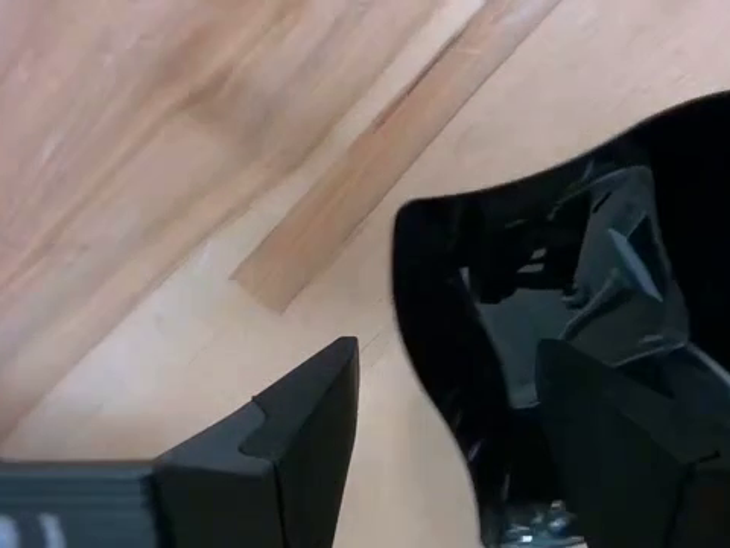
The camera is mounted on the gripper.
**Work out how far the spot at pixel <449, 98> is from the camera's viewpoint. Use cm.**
Approx. 11.4 centimetres

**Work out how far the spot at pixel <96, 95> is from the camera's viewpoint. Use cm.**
Approx. 11.3 centimetres

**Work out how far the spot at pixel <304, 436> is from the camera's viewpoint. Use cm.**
Approx. 6.6 centimetres

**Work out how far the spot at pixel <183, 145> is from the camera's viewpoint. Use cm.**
Approx. 11.7 centimetres

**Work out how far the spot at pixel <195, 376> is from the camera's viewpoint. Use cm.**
Approx. 13.6 centimetres

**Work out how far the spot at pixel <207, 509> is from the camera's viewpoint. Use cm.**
Approx. 4.1 centimetres

